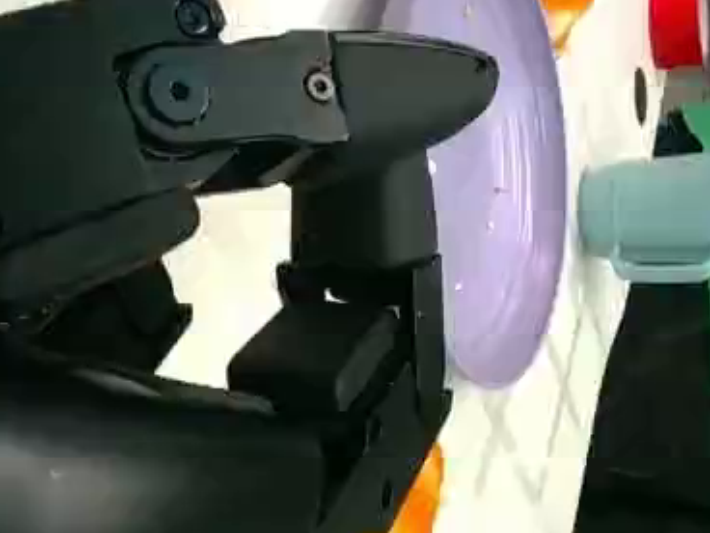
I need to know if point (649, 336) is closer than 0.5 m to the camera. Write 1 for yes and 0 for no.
0

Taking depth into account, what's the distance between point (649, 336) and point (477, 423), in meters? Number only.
0.642

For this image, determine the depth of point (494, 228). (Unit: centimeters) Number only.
37.8

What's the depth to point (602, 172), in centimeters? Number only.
54.5

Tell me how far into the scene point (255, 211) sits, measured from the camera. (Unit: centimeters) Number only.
22.3

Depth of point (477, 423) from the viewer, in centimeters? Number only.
37.0

